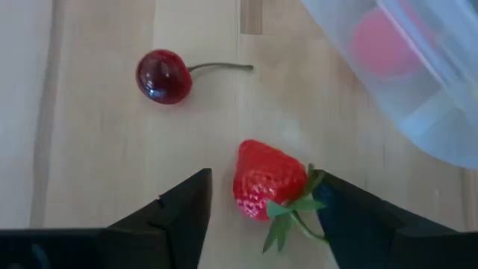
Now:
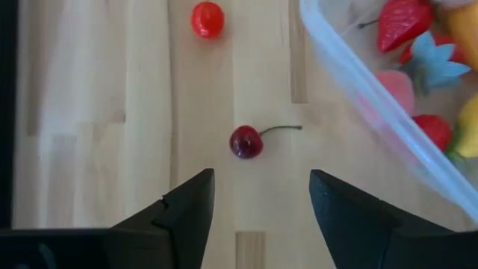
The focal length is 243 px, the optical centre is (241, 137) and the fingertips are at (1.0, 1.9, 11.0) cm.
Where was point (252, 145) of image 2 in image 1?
[174, 81]
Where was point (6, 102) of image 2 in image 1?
out of view
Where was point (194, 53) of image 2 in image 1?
out of view
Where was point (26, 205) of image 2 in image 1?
out of view
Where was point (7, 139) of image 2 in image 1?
out of view
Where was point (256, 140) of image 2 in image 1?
[182, 76]
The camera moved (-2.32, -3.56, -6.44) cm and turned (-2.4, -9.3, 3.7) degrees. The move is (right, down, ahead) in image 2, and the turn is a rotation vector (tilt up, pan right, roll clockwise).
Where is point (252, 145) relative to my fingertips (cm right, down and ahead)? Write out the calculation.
In image 1: (174, 81)
Lens distortion: small
With the camera's turn undone = (174, 81) rotated by (2.4, 9.3, -3.7) degrees = (211, 75)
Shift in y = 75 - 145 = -70 px
Pixels from centre = 75 - 137 = -62 px
Depth = (focal length * move down - pixels from centre * move ahead) / shift = (243 * (-3.56) - (-62) * (-6.44)) / (-70) = (-865.08 - 399.28) / (-70) = -1264.36 / (-70) = 18.1 cm
Right of the camera = (x - centre x) * depth / focal length = (252 - 241) * 18.1 / 243 = 0.8 cm
Down from the camera = (y - centre y) * depth / focal length = (145 - 137) * 18.1 / 243 = 0.6 cm
From the fingertips = (right, down, depth) - fingertips = (0.8, 0.6, 18.1) - (1.0, 1.9, 11.0) = (-0.2, -1.3, 7.1) cm
Between the fingers? no
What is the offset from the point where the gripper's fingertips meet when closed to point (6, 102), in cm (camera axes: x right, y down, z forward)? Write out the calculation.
In image 1: out of view, so can't triangulate
Depth by eye ≈ 20.8 cm
Right of the camera ≈ -20.4 cm
Down from the camera ≈ -3.0 cm
From the fingertips = (right, down, depth) - fingertips = (-20.4, -3.0, 20.8) - (1.0, 1.9, 11.0) = (-21.4, -4.9, 9.8) cm
Between the fingers? no
